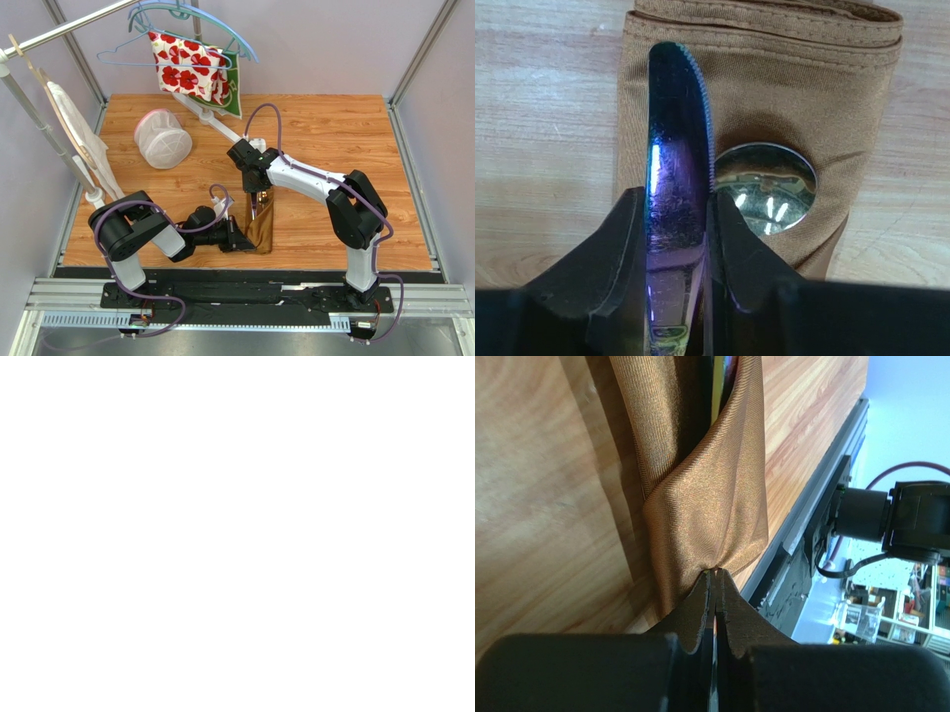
Seen from the camera, the gold spoon bowl near (769, 188) lies at a depth of 19 cm.
A string stretched from the narrow case near (765, 84) to the gold spoon bowl near (769, 188) would measure 4 cm.
The range from the camera to the narrow case near (765, 84) is 18 cm.
In the depth comparison of the spot at pixel (511, 32) and the spot at pixel (867, 153), the closer one is the spot at pixel (511, 32).
Seen from the camera, the spot at pixel (515, 241) lies at a depth of 21 cm.
